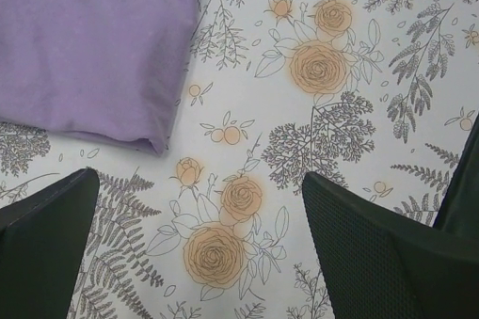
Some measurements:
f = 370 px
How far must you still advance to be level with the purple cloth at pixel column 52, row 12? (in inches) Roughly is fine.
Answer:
6
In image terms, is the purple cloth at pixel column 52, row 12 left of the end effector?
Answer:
Yes
